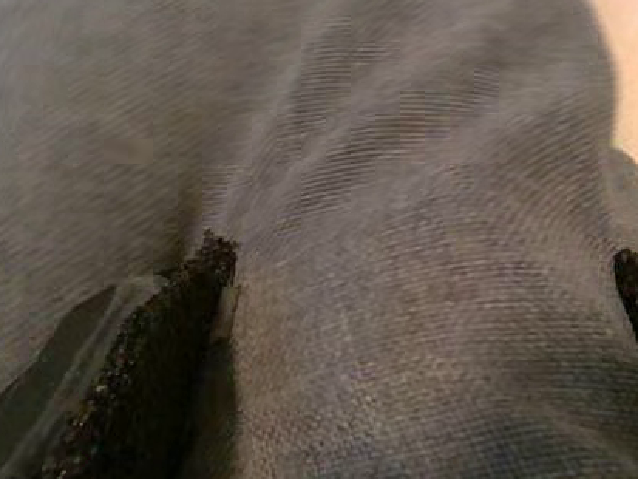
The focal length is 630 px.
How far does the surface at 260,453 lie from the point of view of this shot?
8.4 centimeters
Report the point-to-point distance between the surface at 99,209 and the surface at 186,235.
1.5 centimeters
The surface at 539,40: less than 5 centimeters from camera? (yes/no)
No
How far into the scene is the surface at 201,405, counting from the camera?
9.6 centimeters
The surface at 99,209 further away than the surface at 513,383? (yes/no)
Yes
